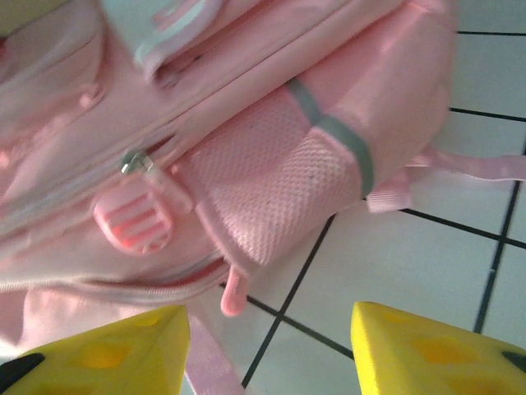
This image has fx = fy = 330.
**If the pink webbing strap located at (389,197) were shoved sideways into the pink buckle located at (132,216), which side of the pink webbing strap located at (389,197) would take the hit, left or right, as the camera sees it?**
left

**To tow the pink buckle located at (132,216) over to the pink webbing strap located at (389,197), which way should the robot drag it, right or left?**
right

